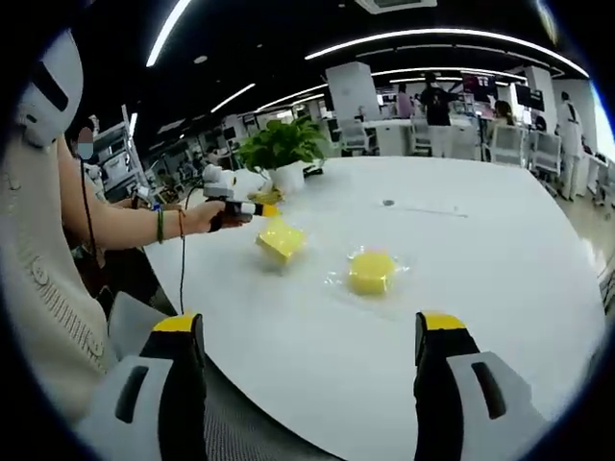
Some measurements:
checking depth order, pixel (356, 126) or pixel (265, 301) nearer the camera? pixel (265, 301)
checking depth order, pixel (392, 376) or pixel (273, 197) nearer the camera? pixel (392, 376)
checking depth order, pixel (382, 241) or pixel (358, 217) nearer the camera? pixel (382, 241)
Could you tell me how far apart pixel (273, 197) and pixel (265, 301) really are? Give it in inches. 19.9
How far does the camera sit from pixel (382, 366)? Give it in inches. 8.5
Please compute the straight-line distance between pixel (392, 376) and pixel (382, 241). Give it in inches. 12.1
